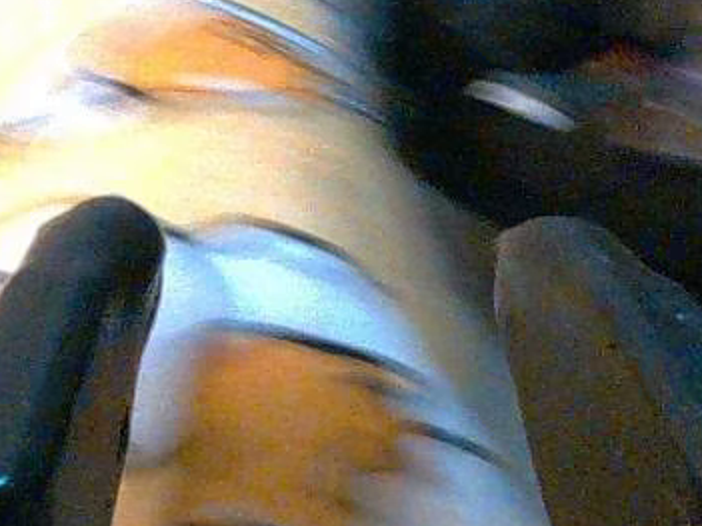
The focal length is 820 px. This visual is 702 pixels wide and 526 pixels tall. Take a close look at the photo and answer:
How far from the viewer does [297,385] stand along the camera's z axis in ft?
1.16

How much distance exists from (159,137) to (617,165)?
61.0cm

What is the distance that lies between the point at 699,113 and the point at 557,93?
154mm

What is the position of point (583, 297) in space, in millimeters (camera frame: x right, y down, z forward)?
(23, 3, 87)

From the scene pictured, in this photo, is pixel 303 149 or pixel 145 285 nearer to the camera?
pixel 145 285

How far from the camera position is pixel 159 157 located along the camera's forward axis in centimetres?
37.9

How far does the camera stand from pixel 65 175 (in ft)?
1.20

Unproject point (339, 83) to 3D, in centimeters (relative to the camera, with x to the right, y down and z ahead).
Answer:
(-0.8, -11.7, 52.3)

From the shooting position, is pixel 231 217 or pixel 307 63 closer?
pixel 231 217

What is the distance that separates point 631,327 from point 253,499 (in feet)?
1.03

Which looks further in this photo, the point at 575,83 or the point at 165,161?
the point at 575,83

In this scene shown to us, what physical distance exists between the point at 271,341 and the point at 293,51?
228 millimetres

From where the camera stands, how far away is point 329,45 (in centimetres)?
55.9

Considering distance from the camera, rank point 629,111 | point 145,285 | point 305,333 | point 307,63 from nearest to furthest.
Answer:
point 145,285 < point 305,333 < point 307,63 < point 629,111

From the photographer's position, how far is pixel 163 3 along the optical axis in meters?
0.49

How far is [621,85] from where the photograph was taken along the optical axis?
98.4cm

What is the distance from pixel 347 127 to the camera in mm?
489

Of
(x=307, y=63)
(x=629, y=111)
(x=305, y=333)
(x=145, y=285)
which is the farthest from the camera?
(x=629, y=111)

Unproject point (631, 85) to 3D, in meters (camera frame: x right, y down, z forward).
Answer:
(0.326, -0.210, 0.979)

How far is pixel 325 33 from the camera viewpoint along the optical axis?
56.8cm

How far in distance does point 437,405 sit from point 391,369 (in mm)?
31

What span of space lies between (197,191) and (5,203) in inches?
3.41

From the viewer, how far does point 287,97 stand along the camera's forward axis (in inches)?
17.89
